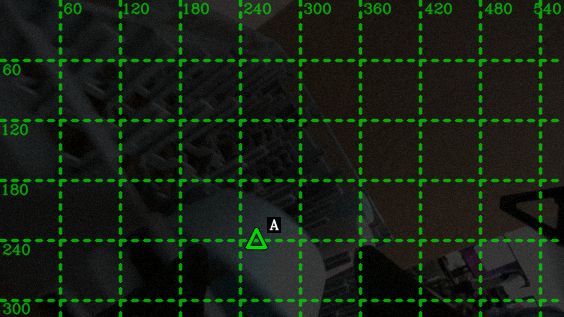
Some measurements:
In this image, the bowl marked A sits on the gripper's left.
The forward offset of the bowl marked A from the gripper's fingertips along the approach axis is 5.5 cm.
